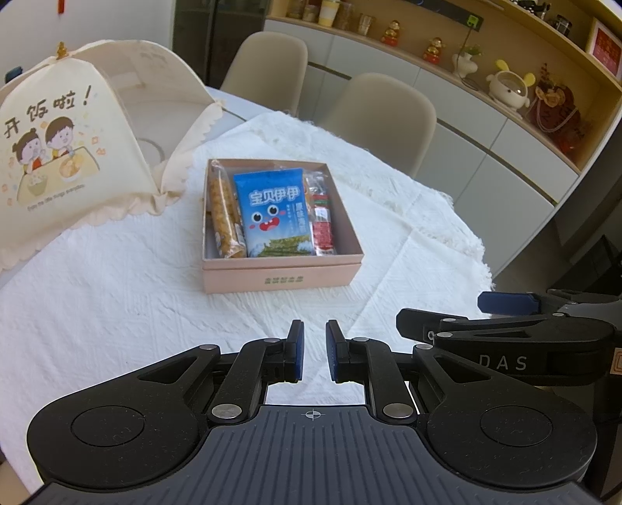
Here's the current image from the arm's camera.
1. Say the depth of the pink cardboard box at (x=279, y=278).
Roughly 14.2 inches
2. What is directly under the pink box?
A white tablecloth
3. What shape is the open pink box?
Rectangular
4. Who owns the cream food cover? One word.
Unknown
